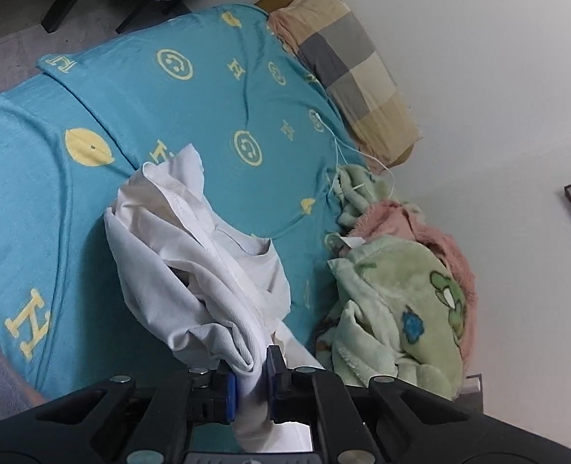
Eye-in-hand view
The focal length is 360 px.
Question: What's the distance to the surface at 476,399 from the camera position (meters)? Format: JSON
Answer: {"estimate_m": 0.811}

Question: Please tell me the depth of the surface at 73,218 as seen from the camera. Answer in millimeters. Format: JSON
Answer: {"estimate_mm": 313}

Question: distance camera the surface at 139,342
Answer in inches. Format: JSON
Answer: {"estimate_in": 13.4}

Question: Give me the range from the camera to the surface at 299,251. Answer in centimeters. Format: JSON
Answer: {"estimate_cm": 71.0}

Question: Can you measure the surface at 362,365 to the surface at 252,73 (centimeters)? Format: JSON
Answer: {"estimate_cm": 66.3}

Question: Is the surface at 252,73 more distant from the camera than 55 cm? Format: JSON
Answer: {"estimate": true}

